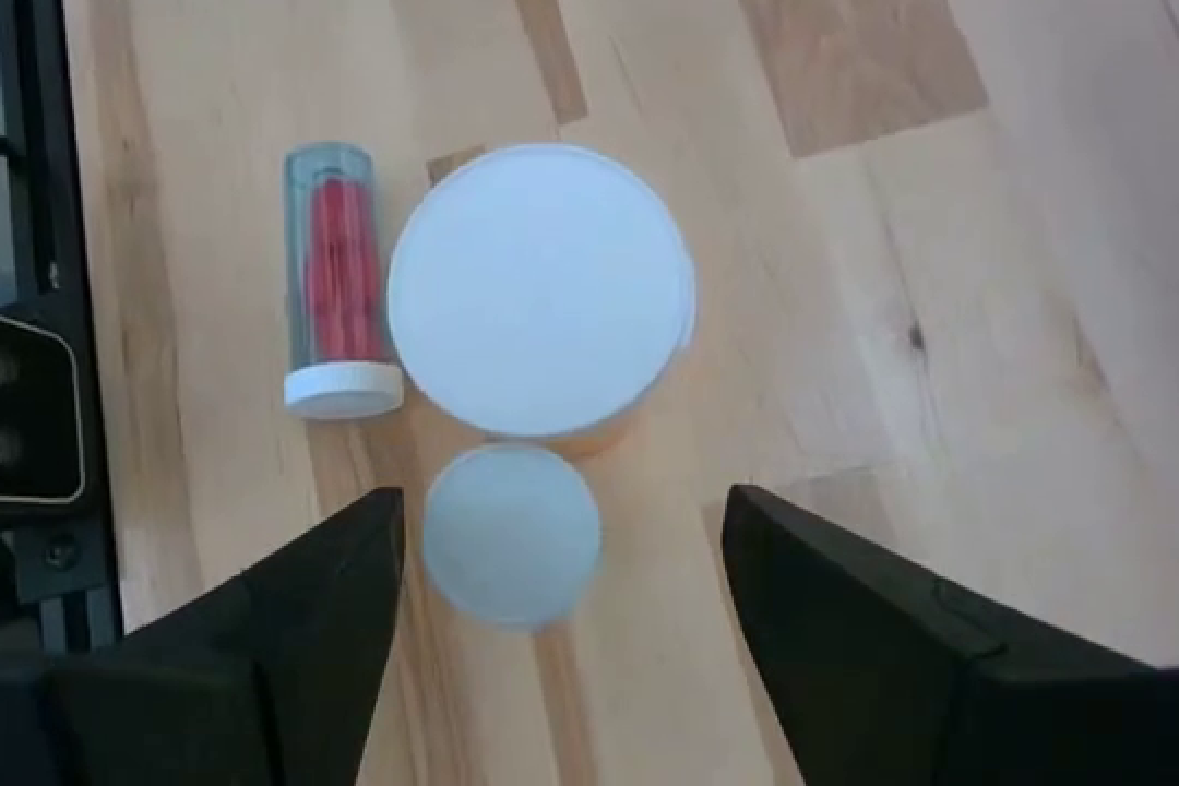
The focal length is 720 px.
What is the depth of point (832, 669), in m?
0.077
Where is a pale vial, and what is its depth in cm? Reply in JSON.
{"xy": [509, 536], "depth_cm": 11.1}
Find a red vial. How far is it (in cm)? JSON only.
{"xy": [335, 271], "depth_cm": 16.6}
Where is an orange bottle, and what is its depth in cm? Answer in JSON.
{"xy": [542, 295], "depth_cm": 10.4}
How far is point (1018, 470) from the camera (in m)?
0.149
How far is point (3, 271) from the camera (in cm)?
19.8
